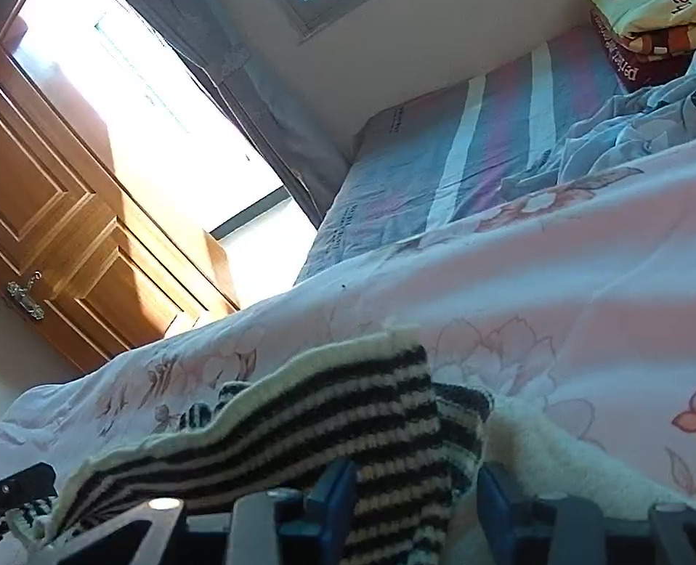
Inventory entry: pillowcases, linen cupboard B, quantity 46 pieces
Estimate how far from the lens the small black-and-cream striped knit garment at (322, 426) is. 0.14 m
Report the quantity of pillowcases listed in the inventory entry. The entry lists 46 pieces.
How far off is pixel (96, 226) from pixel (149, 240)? 0.28 m
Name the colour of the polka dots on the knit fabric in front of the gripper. It has dark and cream stripes, not polka dots.
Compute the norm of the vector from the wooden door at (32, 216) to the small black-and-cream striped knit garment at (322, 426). 2.25 m
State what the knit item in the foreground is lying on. The knit item is lying on a pale pink floral bed cover.
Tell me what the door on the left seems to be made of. Wood
